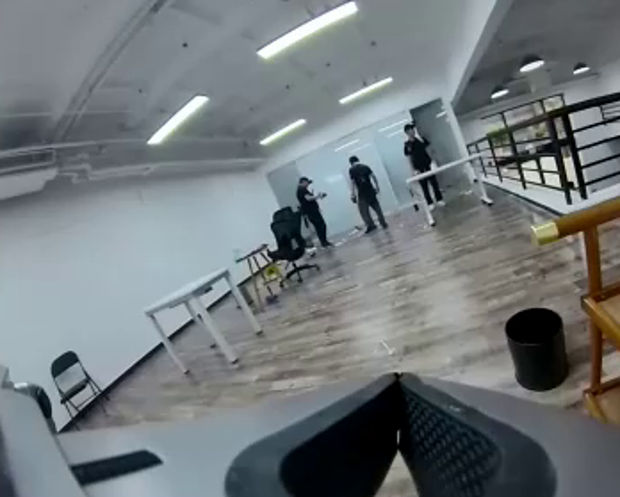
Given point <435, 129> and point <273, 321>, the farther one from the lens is point <435, 129>.
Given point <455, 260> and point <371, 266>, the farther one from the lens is point <371, 266>.
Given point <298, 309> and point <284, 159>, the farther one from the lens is point <284, 159>.
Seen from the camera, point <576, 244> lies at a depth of 130 centimetres.
